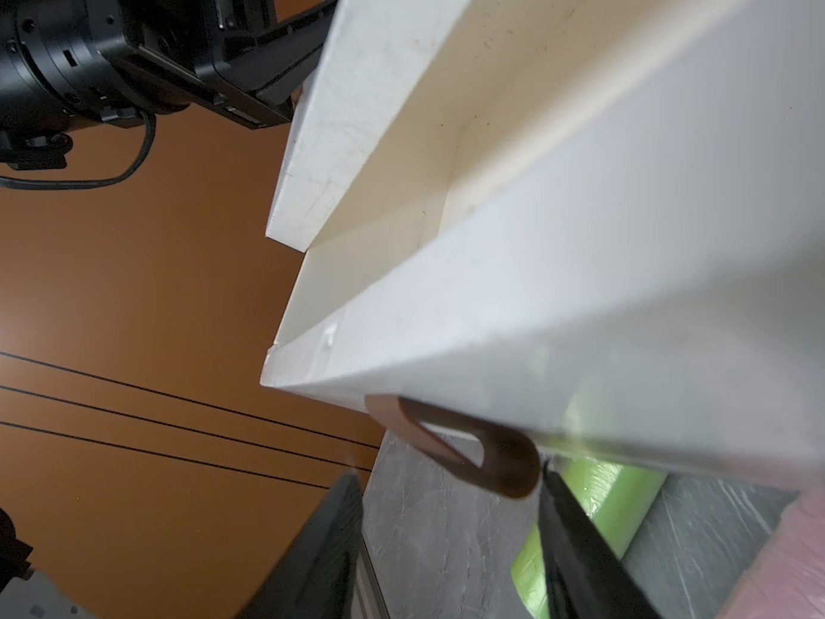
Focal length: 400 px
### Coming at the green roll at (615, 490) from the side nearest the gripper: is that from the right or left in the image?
left

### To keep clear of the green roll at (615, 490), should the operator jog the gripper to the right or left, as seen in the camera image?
left

